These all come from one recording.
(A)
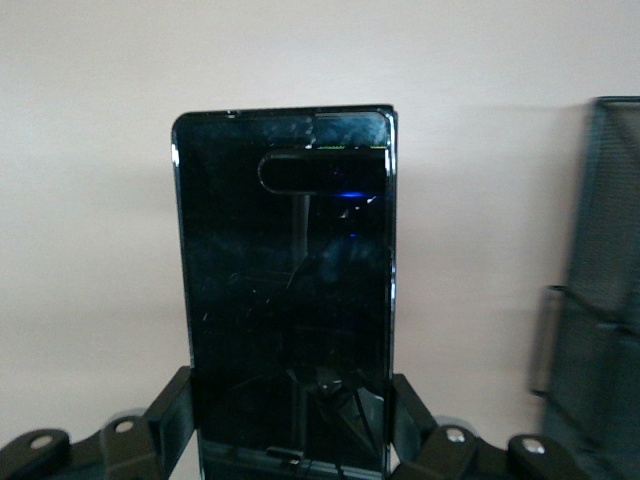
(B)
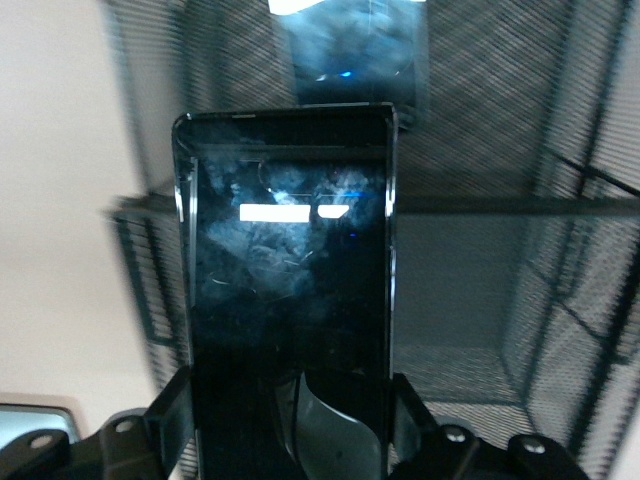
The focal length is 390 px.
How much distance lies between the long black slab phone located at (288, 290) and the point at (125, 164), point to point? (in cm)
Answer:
My estimate is 26.1 cm.
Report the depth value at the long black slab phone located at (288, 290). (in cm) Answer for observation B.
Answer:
About 12.6 cm from the camera.
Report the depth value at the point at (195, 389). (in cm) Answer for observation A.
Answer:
13.8 cm, roughly.
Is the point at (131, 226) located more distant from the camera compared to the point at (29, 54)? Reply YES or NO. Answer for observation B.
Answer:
NO.
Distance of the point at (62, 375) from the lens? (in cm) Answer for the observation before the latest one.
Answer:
Depth: 31.2 cm.
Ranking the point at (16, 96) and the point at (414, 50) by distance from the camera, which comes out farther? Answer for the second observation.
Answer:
My answer is the point at (16, 96).
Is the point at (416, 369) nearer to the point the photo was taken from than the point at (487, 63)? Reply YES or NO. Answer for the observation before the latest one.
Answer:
NO.
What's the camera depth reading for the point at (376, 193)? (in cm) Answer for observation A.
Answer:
I'd estimate 11.1 cm.
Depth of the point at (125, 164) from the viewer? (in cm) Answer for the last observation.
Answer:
32.1 cm or so.
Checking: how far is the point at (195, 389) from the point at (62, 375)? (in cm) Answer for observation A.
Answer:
It comes to 24.7 cm.
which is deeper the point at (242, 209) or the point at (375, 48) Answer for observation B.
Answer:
the point at (375, 48)
